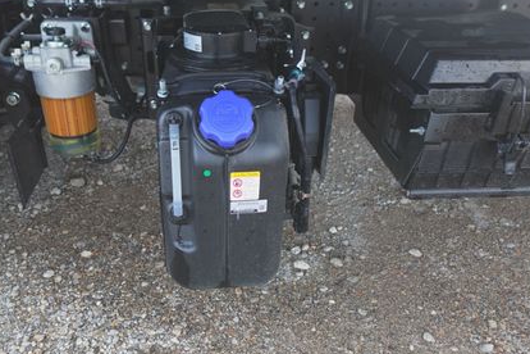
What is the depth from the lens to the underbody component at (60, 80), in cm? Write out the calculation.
Opposite edges: (53, 20), (66, 155)
True size parallel to the image plane: about 26.4 cm
Size in pixels = sqrt((66 - 53)^2 + (155 - 20)^2) = 136 px
Focal length: about 450 px
Depth = focal length * true size / size in pixels = 450 * 26.4 / 136 = 87.4 cm
